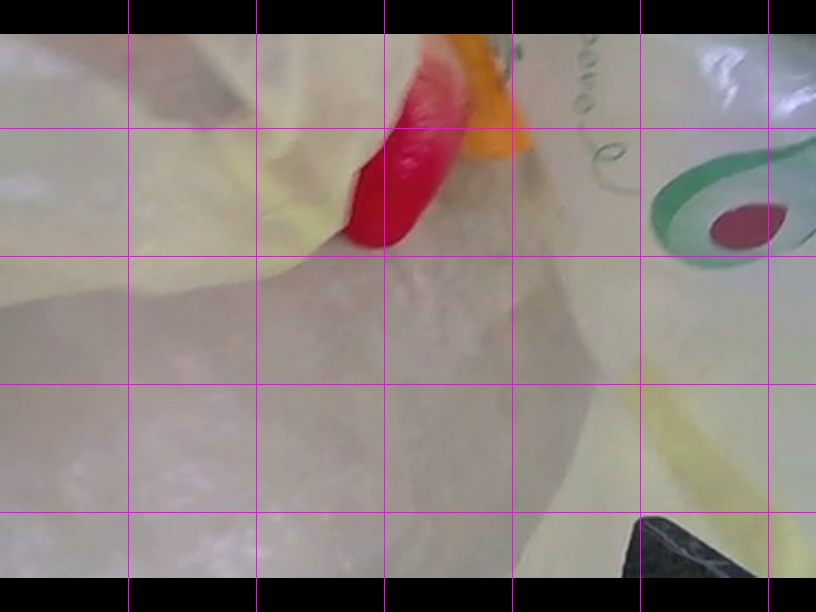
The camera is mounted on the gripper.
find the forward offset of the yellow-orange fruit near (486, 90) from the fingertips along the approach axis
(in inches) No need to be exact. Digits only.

8

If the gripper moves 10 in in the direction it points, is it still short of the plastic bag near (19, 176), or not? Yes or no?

No

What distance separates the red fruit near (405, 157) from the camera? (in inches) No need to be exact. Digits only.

11

